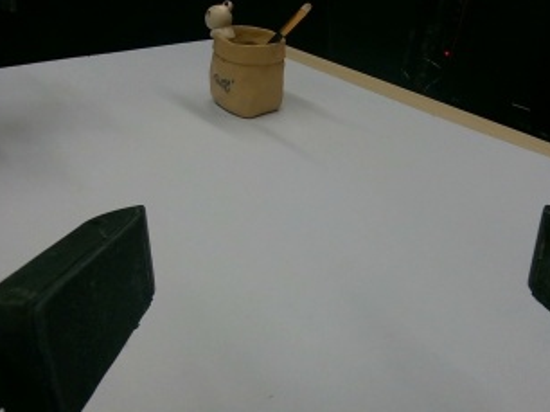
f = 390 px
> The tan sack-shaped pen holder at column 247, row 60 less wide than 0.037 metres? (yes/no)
no
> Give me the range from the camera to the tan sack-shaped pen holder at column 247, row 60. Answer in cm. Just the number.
37.9
